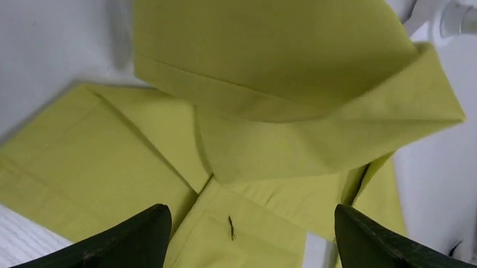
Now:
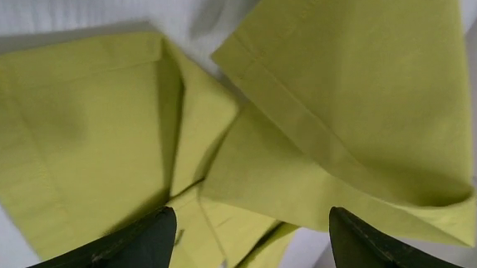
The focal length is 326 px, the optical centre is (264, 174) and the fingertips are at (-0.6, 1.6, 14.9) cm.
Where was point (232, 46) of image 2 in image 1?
[138, 60]
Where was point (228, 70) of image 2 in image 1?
[148, 80]
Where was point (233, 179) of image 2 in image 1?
[225, 160]
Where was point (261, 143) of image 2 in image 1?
[222, 122]
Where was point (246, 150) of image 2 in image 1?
[217, 133]
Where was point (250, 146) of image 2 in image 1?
[217, 128]
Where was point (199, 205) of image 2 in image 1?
[230, 191]
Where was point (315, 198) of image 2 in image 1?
[301, 147]
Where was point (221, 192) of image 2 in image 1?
[227, 174]
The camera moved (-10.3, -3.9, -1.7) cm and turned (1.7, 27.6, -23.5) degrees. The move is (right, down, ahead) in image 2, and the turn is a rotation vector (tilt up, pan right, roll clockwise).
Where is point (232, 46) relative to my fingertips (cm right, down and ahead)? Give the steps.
Same point in image 1: (138, 60)
Lens distortion: small
With the camera's turn undone = (138, 60) rotated by (-1.7, -27.6, 23.5) degrees = (-9, -58)
Parallax in x = -9 - 232 = -241 px
Pixels from centre = -9 - 264 = -273 px
Depth = (focal length * move right - pixels from centre * move ahead) / parallax = (326 * (-10.3) - (-273) * (-1.7)) / (-241) = (-3357.8 - 464.1) / (-241) = -3821.9 / (-241) = 15.9 cm
Right of the camera = (x - centre x) * depth / focal length = (232 - 264) * 15.9 / 326 = -1.6 cm
Down from the camera = (y - centre y) * depth / focal length = (46 - 174) * 15.9 / 326 = -6.2 cm
Offset = (right, down, depth) - fingertips = (-1.6, -6.2, 15.9) - (-0.6, 1.6, 14.9) = (-1.0, -7.8, 1.0) cm
Between the fingers? no
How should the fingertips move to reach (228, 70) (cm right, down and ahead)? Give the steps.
Same point in image 1: (148, 80)
Lens distortion: small
With the camera's turn undone = (148, 80) rotated by (-1.7, -27.6, 23.5) degrees = (-6, -27)
Parallax in x = -6 - 228 = -234 px
Pixels from centre = -6 - 264 = -270 px
Depth = (focal length * move right - pixels from centre * move ahead) / parallax = (326 * (-10.3) - (-270) * (-1.7)) / (-234) = (-3357.8 - 459) / (-234) = -3816.8 / (-234) = 16.3 cm
Right of the camera = (x - centre x) * depth / focal length = (228 - 264) * 16.3 / 326 = -1.8 cm
Down from the camera = (y - centre y) * depth / focal length = (70 - 174) * 16.3 / 326 = -5.2 cm
Offset = (right, down, depth) - fingertips = (-1.8, -5.2, 16.3) - (-0.6, 1.6, 14.9) = (-1.2, -6.8, 1.4) cm
Between the fingers? no
